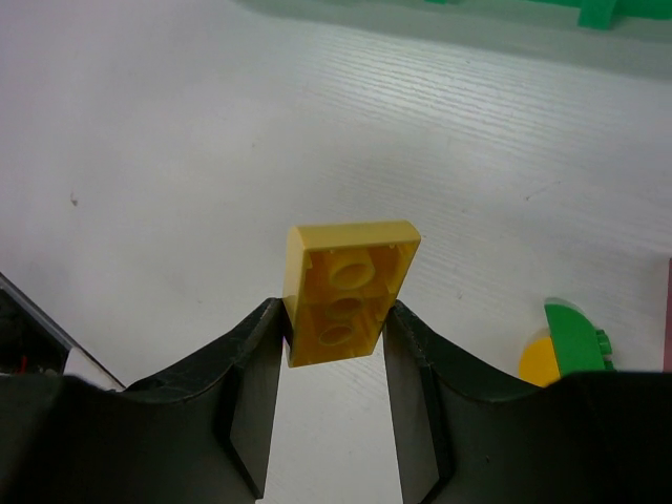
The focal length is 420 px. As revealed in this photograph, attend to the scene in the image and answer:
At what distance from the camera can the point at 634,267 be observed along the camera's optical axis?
208 millimetres

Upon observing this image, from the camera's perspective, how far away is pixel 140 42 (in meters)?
0.40

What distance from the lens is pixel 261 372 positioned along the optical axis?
10.3 centimetres

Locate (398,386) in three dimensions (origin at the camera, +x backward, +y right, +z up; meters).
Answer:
(-0.105, 0.017, -0.035)

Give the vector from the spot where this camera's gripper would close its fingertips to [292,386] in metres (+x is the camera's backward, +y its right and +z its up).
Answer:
(-0.159, -0.030, -0.081)

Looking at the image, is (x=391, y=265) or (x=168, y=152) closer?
(x=391, y=265)

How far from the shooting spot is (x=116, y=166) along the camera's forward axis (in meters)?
0.41

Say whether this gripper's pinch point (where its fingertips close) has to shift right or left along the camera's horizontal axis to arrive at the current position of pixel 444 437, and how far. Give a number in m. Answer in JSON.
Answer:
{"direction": "right", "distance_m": 0.017}

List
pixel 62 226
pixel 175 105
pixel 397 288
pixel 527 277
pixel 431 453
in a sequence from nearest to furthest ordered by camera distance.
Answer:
pixel 431 453, pixel 397 288, pixel 527 277, pixel 175 105, pixel 62 226

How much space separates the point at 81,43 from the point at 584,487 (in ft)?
1.86

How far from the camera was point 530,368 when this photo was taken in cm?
20.3

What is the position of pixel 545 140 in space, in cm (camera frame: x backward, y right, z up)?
(-22.9, 11.9, 6.1)

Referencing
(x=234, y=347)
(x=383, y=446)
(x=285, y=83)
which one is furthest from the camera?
(x=285, y=83)

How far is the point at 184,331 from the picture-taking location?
1.195ft

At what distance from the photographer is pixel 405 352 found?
97 mm

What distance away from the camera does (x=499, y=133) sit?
0.790ft

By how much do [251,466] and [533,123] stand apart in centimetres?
22.7

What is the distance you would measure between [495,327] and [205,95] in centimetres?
29.6

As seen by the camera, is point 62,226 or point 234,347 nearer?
point 234,347

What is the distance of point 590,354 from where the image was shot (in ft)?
0.62

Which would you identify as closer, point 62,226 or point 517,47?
point 517,47

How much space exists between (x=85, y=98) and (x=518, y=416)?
1.724 ft

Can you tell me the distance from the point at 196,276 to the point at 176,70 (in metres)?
0.19

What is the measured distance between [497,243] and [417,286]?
0.06m

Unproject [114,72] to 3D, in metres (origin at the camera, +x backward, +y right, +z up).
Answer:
(-0.419, -0.223, 0.182)

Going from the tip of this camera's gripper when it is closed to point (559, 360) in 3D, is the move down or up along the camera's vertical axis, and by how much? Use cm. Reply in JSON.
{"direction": "down", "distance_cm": 3.2}

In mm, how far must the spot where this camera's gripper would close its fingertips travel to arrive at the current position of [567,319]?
122
